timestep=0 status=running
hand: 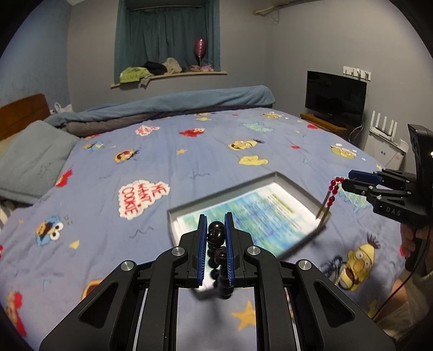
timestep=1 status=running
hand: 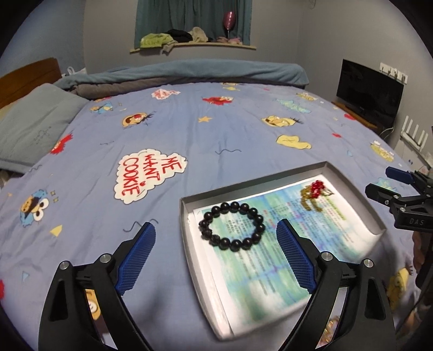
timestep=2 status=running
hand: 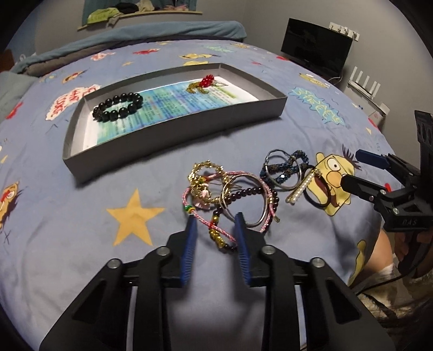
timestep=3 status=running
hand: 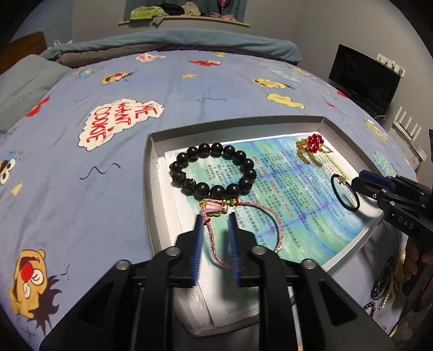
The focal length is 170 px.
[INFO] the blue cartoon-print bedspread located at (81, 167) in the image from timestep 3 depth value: 6.4 inches
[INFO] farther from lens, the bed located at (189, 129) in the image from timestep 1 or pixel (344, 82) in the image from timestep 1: pixel (344, 82) in the image from timestep 1
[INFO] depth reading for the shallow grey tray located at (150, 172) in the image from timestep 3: 5.9 inches
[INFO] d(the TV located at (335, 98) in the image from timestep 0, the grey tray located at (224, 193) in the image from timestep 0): 62.3 inches
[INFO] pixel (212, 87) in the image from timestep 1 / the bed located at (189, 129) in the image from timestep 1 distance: 21.4 inches
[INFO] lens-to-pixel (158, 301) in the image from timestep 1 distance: 5.8 inches
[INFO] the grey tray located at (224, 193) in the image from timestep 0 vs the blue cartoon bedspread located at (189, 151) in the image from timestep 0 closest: the grey tray
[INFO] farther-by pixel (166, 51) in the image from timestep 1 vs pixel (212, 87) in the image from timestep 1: 27.5 inches
